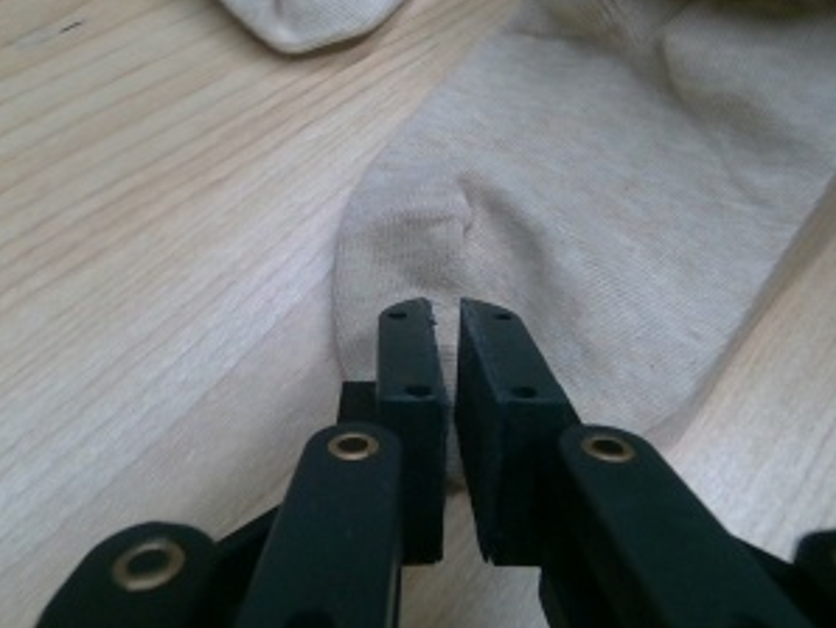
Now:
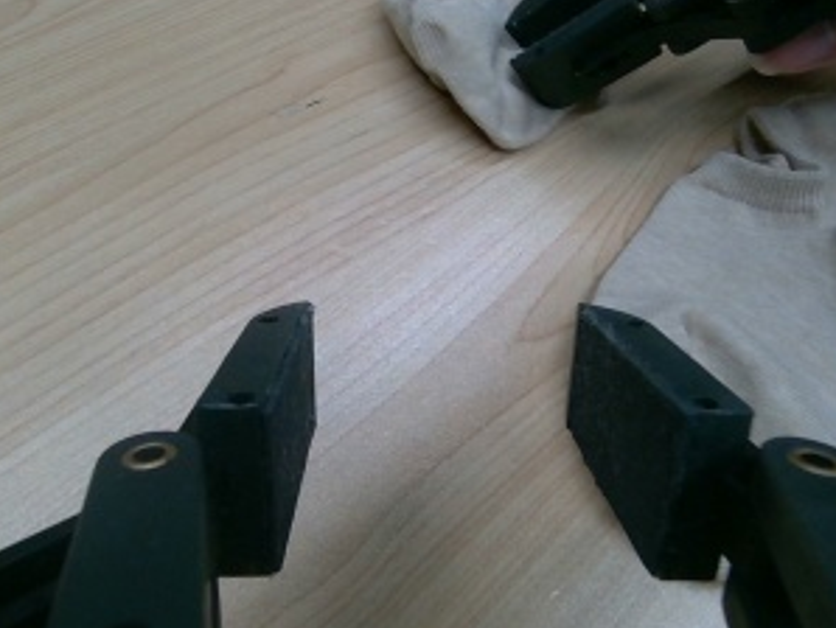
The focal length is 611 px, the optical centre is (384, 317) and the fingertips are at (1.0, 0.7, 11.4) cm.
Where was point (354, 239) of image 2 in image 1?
[110, 223]
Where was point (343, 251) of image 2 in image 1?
[92, 241]
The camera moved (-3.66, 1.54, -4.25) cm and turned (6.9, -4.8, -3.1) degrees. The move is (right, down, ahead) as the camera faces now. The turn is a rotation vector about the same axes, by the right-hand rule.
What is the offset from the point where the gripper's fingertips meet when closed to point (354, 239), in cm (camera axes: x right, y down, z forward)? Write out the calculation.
Same point in image 1: (110, 223)
Lens distortion: small
With the camera's turn undone = (110, 223) rotated by (-6.9, 4.8, 3.1) degrees = (176, 287)
Shift in x = 176 - 354 = -178 px
Pixels from centre = 176 - 384 = -208 px
Depth = (focal length * move right - pixels from centre * move ahead) / shift = (611 * (-3.66) - (-208) * (-4.25)) / (-178) = (-2236.26 - 884) / (-178) = -3120.26 / (-178) = 17.5 cm
Right of the camera = (x - centre x) * depth / focal length = (354 - 384) * 17.5 / 611 = -0.9 cm
Down from the camera = (y - centre y) * depth / focal length = (239 - 317) * 17.5 / 611 = -2.2 cm
From the fingertips = (right, down, depth) - fingertips = (-0.9, -2.2, 17.5) - (1.0, 0.7, 11.4) = (-1.9, -2.9, 6.1) cm
Between the fingers? no
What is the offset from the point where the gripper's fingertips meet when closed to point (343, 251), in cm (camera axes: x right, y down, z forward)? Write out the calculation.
Same point in image 1: (92, 241)
Lens distortion: small
With the camera's turn undone = (92, 241) rotated by (-6.9, 4.8, 3.1) degrees = (157, 303)
Shift in x = 157 - 343 = -186 px
Pixels from centre = 157 - 384 = -227 px
Depth = (focal length * move right - pixels from centre * move ahead) / shift = (611 * (-3.66) - (-227) * (-4.25)) / (-186) = (-2236.26 - 964.75) / (-186) = -3201.01 / (-186) = 17.2 cm
Right of the camera = (x - centre x) * depth / focal length = (343 - 384) * 17.2 / 611 = -1.2 cm
Down from the camera = (y - centre y) * depth / focal length = (251 - 317) * 17.2 / 611 = -1.9 cm
From the fingertips = (right, down, depth) - fingertips = (-1.2, -1.9, 17.2) - (1.0, 0.7, 11.4) = (-2.2, -2.6, 5.8) cm
Between the fingers? no
